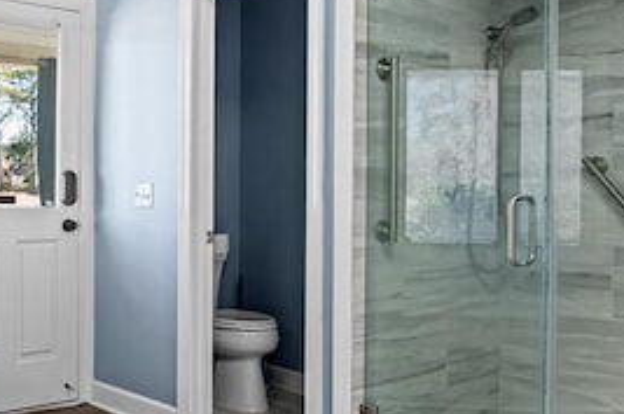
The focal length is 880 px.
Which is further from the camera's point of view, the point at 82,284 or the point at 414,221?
the point at 82,284

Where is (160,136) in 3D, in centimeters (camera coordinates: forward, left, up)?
(395, 69, 32)

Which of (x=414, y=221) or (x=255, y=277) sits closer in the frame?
(x=414, y=221)

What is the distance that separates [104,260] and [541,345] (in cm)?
227

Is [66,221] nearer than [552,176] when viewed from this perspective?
No

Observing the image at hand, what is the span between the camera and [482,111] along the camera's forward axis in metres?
3.09

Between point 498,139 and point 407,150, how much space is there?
32 cm

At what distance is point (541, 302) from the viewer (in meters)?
2.85

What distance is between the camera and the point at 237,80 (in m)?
5.01

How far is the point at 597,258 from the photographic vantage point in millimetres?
3270

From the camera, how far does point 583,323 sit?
3205 millimetres

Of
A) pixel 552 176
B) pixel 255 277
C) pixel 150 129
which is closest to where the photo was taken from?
pixel 552 176

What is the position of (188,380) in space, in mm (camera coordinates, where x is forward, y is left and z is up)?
(3805, 543, -749)

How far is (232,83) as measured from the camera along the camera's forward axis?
500cm

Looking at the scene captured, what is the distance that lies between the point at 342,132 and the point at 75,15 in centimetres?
185

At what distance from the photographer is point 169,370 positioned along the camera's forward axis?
3.90 m

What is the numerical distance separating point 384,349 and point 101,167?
185 centimetres

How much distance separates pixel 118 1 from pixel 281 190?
134cm

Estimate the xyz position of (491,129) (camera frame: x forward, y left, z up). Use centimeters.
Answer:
(305, -60, 26)

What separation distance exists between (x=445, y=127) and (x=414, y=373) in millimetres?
877

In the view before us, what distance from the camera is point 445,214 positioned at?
3.16 metres

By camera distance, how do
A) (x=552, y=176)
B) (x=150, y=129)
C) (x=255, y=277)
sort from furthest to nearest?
1. (x=255, y=277)
2. (x=150, y=129)
3. (x=552, y=176)

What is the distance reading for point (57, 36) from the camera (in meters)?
4.19
